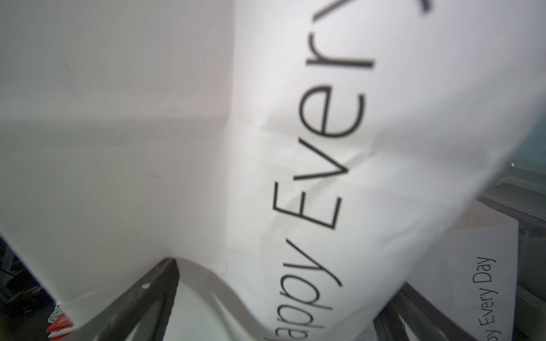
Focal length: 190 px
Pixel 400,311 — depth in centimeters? 7 cm
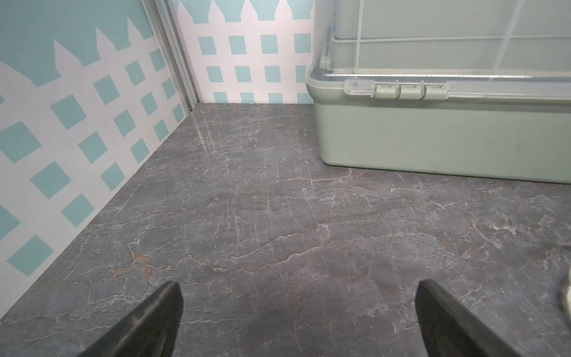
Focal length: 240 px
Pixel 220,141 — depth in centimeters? 37 cm
